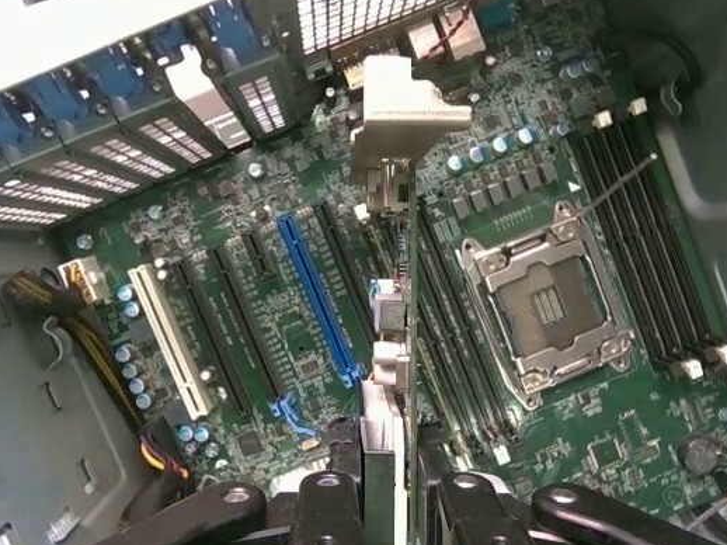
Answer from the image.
Find the distance between the point at 75,335 and the camera. Use inches. -> The point at 75,335 sits about 10.7 in away.
the depth at the point at 528,357? Use inches. -> I'd say 12.0 in.
Estimate depth: the point at 142,396. Use inches. -> 11.6 in or so.
